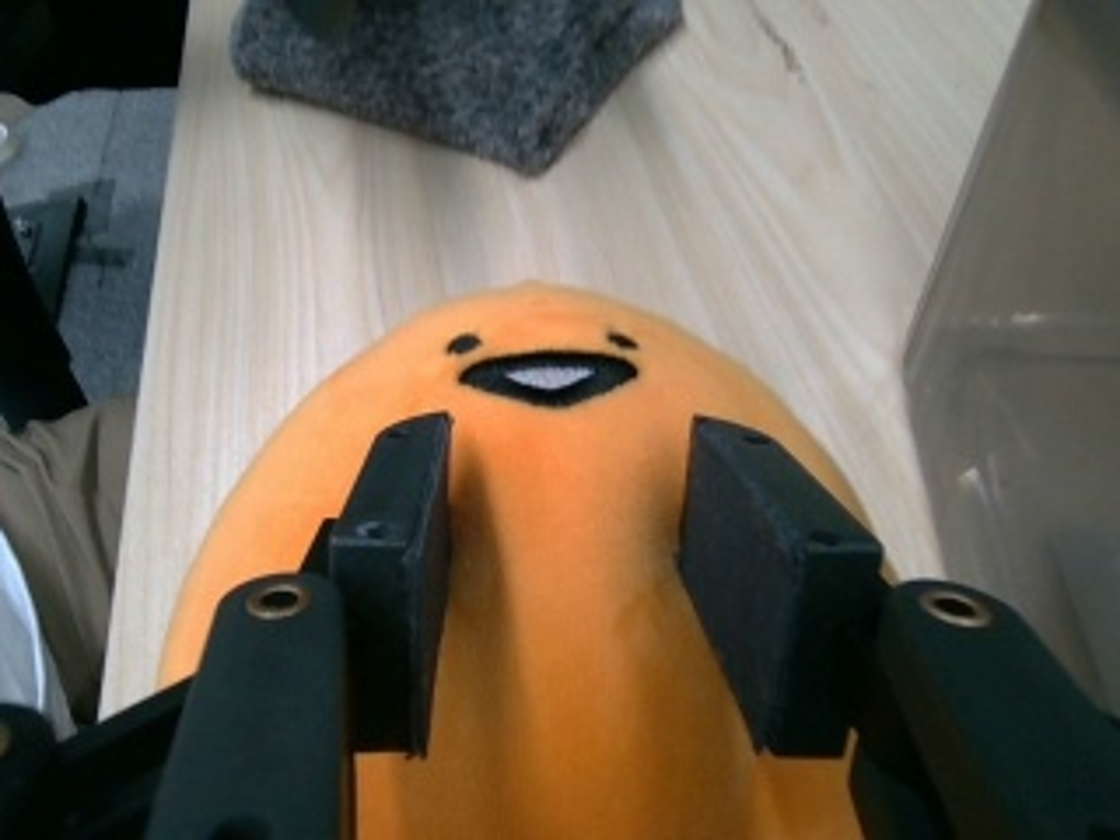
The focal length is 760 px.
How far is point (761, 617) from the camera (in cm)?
7.1
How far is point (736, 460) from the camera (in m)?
0.08
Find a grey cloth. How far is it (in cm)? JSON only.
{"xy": [453, 57], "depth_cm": 29.2}
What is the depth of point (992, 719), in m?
0.05
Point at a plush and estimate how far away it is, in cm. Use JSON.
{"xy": [547, 334], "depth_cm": 10.5}
